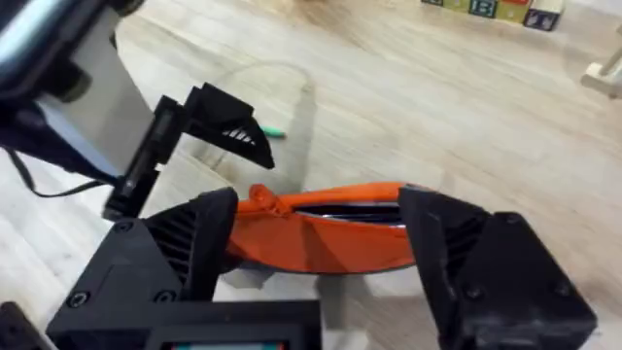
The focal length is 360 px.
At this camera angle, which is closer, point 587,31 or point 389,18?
point 587,31

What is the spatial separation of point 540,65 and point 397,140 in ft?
0.55

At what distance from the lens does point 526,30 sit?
15.42 inches

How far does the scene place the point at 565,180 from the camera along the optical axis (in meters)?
0.34

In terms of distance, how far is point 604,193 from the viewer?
325 mm

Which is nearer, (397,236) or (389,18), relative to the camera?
(397,236)

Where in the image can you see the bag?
(321, 238)

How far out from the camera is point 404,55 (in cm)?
42.4

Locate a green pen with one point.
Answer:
[273, 131]

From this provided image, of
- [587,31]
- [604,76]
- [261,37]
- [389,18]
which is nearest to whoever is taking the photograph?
[604,76]

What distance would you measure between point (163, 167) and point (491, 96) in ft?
1.34

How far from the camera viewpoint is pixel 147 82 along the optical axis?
1.741ft

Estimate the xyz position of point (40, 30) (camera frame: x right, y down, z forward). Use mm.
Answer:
(-126, -64, 163)

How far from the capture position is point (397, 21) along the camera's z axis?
0.44 m

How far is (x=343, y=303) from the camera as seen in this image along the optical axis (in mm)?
359

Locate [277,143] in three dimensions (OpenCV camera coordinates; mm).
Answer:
(-47, -32, 436)

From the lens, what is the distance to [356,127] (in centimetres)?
41.3

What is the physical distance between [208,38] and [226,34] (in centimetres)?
3.0

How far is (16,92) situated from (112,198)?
0.12m
